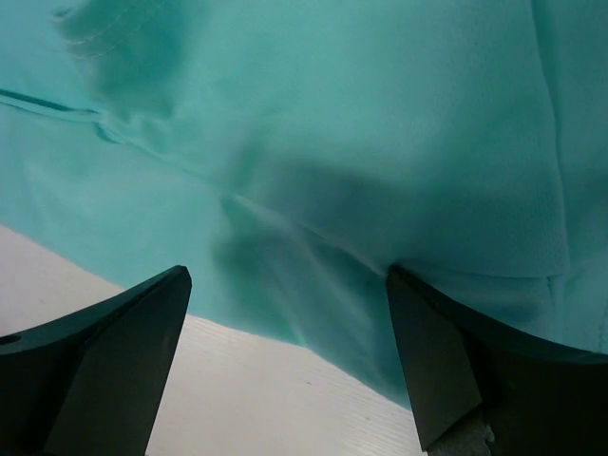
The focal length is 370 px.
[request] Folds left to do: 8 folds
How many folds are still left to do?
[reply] 8 folds
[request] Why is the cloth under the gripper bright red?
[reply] It isn't red; it's teal.
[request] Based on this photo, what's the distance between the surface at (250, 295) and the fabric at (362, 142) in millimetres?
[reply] 104 mm
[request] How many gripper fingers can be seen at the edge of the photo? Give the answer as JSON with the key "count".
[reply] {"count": 2}
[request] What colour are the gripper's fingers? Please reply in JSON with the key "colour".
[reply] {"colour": "black"}
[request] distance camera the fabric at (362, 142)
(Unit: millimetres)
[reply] 130 mm
